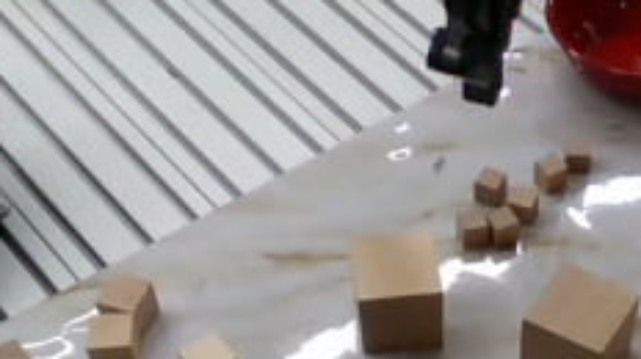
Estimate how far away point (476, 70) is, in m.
0.69
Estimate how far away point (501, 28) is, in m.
0.71
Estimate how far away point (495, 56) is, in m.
0.73
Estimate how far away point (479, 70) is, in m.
0.69
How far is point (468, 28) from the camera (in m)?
0.68
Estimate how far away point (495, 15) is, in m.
0.70
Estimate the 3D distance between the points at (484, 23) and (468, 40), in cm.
1.8
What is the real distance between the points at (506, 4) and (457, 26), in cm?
3.6
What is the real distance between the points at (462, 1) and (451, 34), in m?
0.02
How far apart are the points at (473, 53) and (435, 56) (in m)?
0.02
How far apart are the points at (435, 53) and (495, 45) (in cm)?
5.6
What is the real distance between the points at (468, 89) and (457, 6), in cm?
9.1
